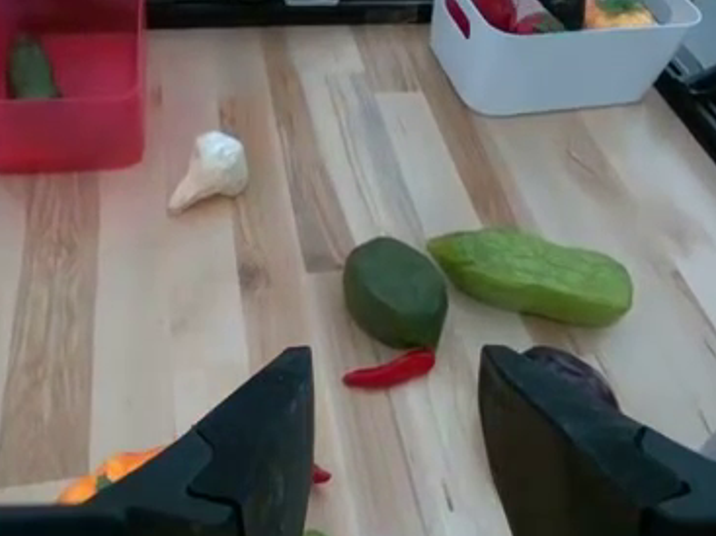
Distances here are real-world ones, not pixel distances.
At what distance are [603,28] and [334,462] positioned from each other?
1.358ft

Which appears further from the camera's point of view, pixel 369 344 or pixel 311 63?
pixel 311 63

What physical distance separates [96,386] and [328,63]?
350 mm

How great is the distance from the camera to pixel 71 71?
51.0 cm

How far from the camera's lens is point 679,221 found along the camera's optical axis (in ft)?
1.594

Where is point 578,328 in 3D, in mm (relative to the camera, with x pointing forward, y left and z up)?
(412, -142, -39)

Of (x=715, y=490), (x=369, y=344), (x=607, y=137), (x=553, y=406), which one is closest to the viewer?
(x=715, y=490)

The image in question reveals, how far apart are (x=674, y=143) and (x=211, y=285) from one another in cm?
40.9

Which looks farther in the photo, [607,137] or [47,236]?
[607,137]

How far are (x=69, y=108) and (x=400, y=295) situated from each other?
0.241 metres

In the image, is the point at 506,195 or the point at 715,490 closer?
the point at 715,490

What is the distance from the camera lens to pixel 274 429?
0.243 ft

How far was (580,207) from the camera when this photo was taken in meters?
0.483

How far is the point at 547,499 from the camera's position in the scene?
0.080 meters

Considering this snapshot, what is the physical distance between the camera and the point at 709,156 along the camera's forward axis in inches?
21.30

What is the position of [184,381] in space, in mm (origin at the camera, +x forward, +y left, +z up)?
(355, 98, -64)

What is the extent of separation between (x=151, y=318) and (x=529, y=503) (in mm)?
328

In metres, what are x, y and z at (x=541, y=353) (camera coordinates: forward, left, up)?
(0.341, -0.098, -0.046)

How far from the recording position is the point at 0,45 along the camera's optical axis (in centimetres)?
48.2

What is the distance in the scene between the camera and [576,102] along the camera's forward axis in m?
0.560

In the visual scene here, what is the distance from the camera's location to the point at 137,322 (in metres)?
0.375

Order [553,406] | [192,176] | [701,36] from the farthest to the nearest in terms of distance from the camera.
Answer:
[701,36], [192,176], [553,406]

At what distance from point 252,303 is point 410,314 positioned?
0.102 m
